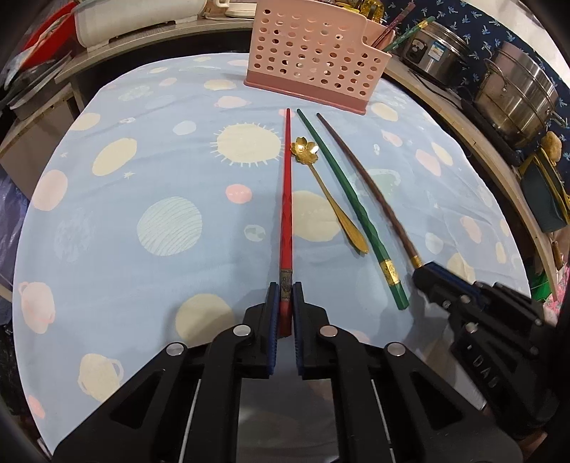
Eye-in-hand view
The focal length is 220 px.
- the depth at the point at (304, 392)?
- From the look of it, the point at (304, 392) is 101 millimetres from the camera.
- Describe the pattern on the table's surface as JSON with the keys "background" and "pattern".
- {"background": "light blue", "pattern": "polka dots"}
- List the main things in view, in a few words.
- Chopsticks, gold spoon, pink basket, metal pots, table, black robot gripper
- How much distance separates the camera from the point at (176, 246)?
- The photo places the point at (176, 246) at a depth of 130 millimetres.
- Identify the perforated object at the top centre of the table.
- It is a pink plastic basket with rows of holes.
